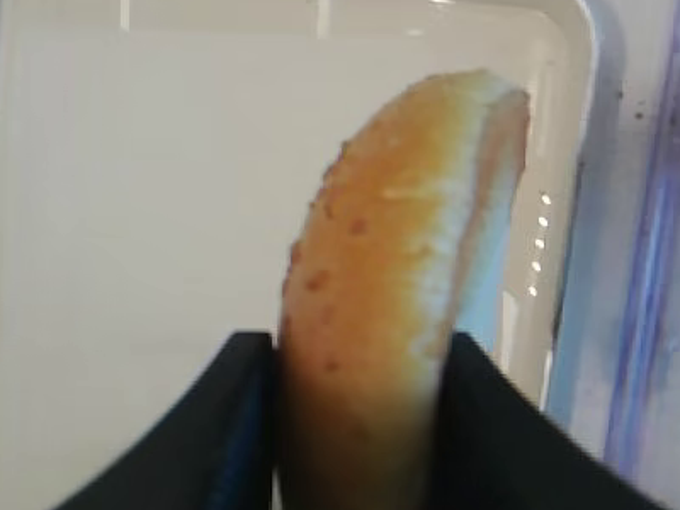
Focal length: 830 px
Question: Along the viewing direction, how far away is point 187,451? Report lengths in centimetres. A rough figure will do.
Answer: 9 cm

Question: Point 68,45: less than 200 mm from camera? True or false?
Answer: false

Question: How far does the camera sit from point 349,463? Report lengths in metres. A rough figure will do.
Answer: 0.10 m

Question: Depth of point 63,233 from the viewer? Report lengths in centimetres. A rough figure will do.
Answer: 35 cm

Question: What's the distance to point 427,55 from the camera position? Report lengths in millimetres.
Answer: 298 mm

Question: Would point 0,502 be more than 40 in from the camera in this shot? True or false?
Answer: false

